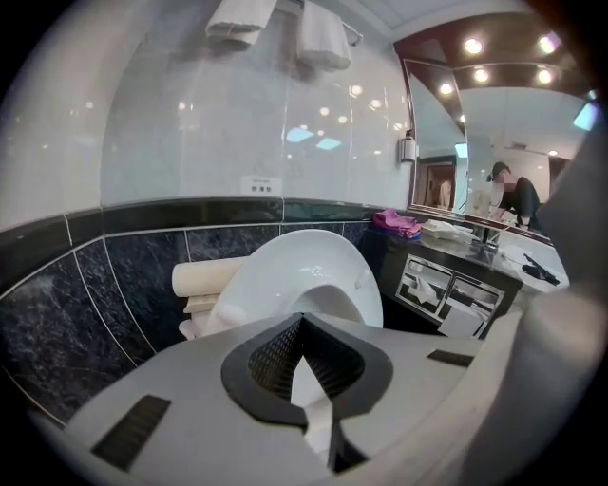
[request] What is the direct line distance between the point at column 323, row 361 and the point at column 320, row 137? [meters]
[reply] 0.468 meters
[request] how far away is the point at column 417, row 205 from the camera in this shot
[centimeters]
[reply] 64.5 centimeters
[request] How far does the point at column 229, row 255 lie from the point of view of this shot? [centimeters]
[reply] 33.4 centimeters
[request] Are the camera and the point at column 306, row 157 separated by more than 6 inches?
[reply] yes
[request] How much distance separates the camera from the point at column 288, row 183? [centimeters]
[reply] 35.4 centimeters
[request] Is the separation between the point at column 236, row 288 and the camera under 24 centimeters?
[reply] yes
